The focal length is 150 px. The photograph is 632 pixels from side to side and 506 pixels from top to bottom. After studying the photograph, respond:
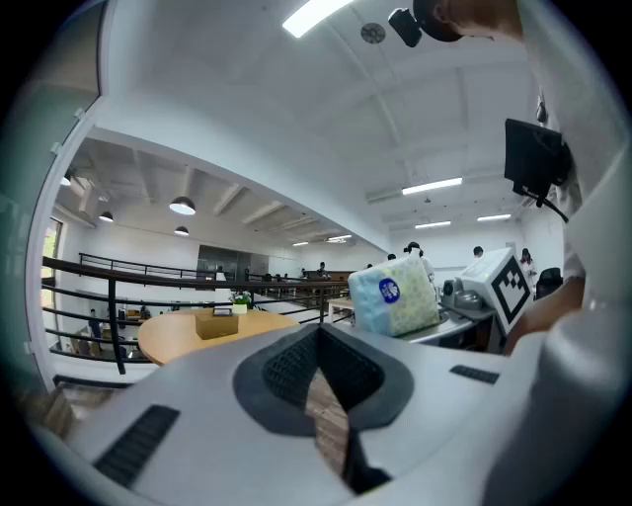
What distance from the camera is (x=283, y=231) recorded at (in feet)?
23.379

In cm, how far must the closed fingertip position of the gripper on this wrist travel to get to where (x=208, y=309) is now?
132.7

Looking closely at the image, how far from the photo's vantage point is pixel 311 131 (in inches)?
92.31

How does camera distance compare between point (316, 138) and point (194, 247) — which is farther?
point (194, 247)

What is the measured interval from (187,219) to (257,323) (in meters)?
6.066

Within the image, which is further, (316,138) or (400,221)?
(400,221)

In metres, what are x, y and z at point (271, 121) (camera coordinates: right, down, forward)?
(-0.696, -2.005, 1.782)

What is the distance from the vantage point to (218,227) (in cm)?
546.1

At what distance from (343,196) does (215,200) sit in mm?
4443

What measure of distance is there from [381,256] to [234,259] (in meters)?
6.176

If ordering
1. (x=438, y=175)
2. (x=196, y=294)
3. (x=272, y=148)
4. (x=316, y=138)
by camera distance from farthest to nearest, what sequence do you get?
(x=196, y=294), (x=438, y=175), (x=316, y=138), (x=272, y=148)

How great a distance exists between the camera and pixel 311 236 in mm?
6279

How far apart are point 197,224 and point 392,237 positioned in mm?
7807

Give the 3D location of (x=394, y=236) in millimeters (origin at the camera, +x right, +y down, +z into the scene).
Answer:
(3196, -642, 5694)

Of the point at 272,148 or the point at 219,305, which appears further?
the point at 272,148

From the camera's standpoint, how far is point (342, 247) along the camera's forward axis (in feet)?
21.345

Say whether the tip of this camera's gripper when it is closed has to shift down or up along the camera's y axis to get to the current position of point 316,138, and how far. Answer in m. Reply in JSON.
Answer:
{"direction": "up", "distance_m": 2.275}

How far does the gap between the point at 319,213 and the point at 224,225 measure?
200.81 inches

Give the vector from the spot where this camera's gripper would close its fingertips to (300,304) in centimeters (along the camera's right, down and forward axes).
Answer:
(-50.0, 156.6, 429.9)

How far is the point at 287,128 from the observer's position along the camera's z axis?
6.650ft

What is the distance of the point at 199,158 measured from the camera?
42.30 inches

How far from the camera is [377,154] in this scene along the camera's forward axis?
2.714 m

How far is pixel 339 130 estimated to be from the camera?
229.2cm

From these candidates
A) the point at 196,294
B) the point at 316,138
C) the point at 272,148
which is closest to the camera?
the point at 272,148

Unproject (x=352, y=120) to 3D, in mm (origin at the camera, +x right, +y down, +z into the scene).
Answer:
(611, -2293, 2040)

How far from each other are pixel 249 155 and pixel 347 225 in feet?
7.199

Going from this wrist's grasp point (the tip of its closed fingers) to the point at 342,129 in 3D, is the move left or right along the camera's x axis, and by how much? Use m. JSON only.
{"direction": "right", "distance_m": 0.460}
